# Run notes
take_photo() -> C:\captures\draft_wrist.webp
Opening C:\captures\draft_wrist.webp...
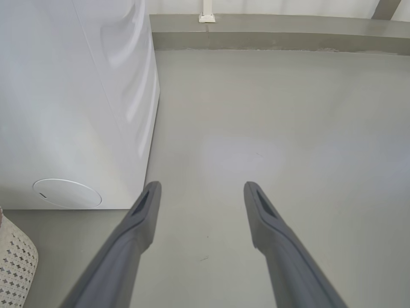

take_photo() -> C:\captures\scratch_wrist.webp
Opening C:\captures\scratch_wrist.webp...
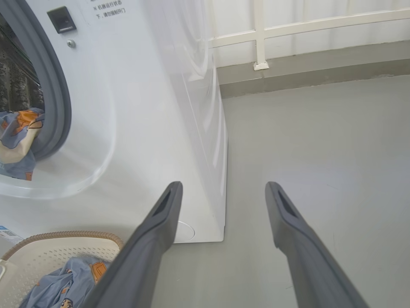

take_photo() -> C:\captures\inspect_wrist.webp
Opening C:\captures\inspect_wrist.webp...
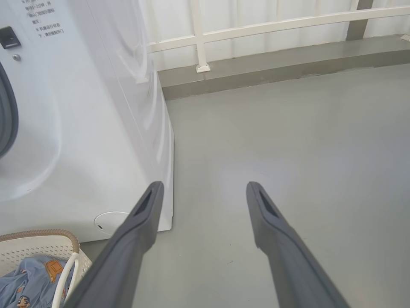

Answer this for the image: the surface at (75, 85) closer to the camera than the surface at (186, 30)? yes
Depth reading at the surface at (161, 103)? 61.9 centimeters
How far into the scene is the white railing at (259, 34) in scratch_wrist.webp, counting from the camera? 86.9 centimeters
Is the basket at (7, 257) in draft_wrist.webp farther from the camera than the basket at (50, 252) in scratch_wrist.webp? no
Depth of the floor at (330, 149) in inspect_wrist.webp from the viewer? 65.6 centimeters
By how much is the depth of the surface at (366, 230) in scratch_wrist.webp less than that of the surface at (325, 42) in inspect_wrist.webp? 73.4 centimeters
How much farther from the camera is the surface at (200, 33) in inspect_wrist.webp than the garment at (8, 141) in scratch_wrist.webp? 62.0 centimeters
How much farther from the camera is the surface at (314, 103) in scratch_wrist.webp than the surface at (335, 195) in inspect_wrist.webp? 26.6 centimeters
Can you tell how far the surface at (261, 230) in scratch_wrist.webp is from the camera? 47.5 centimeters
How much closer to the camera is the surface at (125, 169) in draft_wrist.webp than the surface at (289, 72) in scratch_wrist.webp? 57.3 centimeters
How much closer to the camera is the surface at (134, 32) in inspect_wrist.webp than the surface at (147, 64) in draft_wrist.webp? 6.4 centimeters
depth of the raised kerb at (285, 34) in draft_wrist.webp 83.5 centimeters
